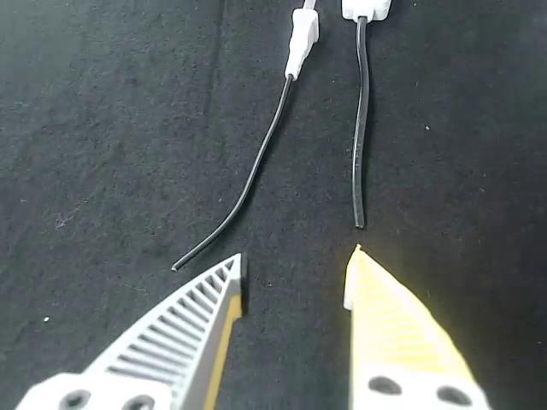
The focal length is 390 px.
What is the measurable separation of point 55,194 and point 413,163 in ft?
0.644

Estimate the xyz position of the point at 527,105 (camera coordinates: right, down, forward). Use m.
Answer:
(0.136, -0.049, 0.201)

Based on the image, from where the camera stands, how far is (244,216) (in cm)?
19.9

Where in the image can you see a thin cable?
(257, 163)

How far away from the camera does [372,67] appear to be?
0.227 meters

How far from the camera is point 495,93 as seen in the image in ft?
0.678

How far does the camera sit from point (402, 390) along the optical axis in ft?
0.240

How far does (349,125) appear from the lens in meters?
0.212

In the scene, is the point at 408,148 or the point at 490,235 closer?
the point at 490,235

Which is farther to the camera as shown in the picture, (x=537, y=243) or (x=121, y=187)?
(x=121, y=187)

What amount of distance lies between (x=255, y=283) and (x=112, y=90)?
0.521ft

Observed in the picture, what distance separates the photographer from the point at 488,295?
0.166 metres

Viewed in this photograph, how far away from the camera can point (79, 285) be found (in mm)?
197

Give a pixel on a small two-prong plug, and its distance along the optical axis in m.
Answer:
(301, 38), 0.227 m

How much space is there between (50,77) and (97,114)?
55 millimetres

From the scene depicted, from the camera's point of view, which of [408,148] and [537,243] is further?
[408,148]

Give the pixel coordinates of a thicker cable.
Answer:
[361,128]

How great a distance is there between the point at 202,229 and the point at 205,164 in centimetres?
3.9

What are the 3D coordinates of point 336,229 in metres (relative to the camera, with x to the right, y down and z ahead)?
(0.035, 0.014, 0.188)

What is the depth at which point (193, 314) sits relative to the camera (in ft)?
0.325

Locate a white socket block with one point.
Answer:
(367,8)
